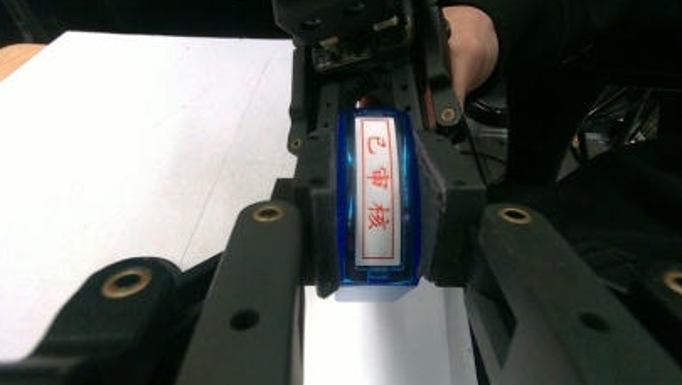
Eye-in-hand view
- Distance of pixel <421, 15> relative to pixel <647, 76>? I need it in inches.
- 10.6 inches.
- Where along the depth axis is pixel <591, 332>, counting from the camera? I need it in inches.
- 1.9 inches.
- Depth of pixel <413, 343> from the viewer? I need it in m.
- 0.221 meters.
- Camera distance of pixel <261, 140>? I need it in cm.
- 35.3 centimeters.
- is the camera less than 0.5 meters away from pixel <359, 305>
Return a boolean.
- True
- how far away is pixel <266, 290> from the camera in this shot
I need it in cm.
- 5.8 centimeters.
